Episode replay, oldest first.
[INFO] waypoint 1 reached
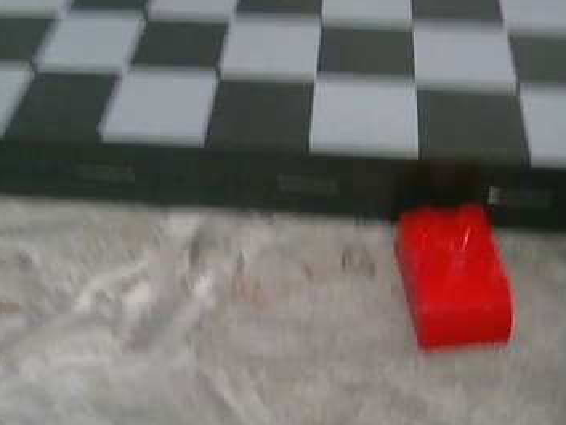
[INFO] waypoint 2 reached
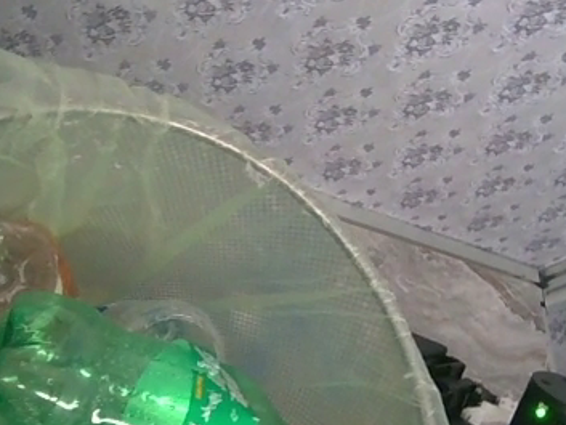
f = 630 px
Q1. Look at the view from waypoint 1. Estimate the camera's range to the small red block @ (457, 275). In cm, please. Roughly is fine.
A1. Approximately 22 centimeters.

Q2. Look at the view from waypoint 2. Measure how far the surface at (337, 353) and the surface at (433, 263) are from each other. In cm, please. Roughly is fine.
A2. Estimated: 49 centimeters.

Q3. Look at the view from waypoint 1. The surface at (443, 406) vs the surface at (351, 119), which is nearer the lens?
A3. I'd say the surface at (443, 406).

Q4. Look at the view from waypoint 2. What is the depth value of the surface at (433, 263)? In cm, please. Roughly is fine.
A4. 78 centimeters.

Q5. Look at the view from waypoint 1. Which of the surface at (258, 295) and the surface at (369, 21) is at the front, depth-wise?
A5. The closer one is the surface at (258, 295).

